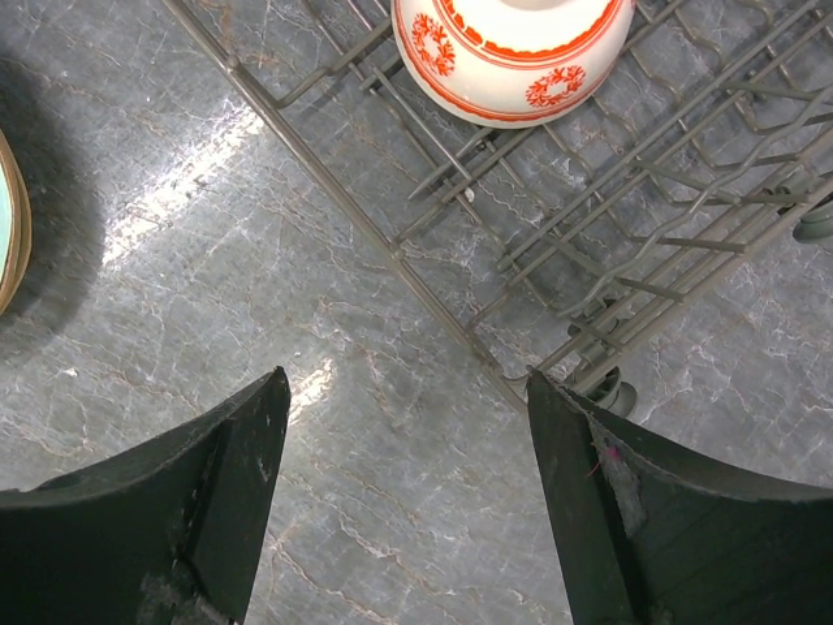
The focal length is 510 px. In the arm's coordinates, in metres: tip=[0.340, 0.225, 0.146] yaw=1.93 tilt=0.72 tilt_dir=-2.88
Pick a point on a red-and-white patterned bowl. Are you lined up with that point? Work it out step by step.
Red-and-white patterned bowl: at (504, 64)
Spot straight below the gripper: (389, 315)
Gap right in the image ≈ 0.047 m
Gap up in the image ≈ 0.114 m
Image right, in the arm's axes = (cos(yaw), sin(yaw)) = (cos(1.93), sin(1.93)) = (-0.352, 0.936)
Image up, in the arm's axes = (-sin(yaw), cos(yaw)) = (-0.936, -0.352)
Move = gap right × image right + gap up × image up = 0.047 × (-0.352, 0.936) + 0.114 × (-0.936, -0.352) = (-0.123, 0.004) m
New position = tip + move = (0.340, 0.225) + (-0.123, 0.004) = (0.217, 0.229) m
Distance to move = √((-0.123)² + 0.004²) = 0.123 m
Lined up (within 0.02 m)? 0.123 ≥ 0.02, so no
